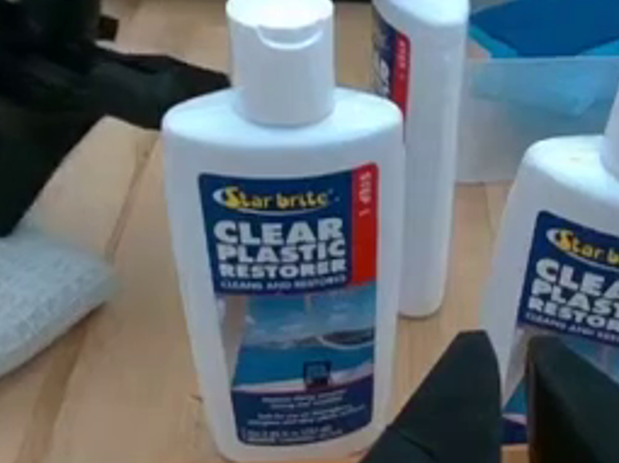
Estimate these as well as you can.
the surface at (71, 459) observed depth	311mm
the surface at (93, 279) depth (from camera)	358mm
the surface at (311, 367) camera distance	269mm
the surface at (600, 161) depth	195mm
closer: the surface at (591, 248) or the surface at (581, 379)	The surface at (581, 379)
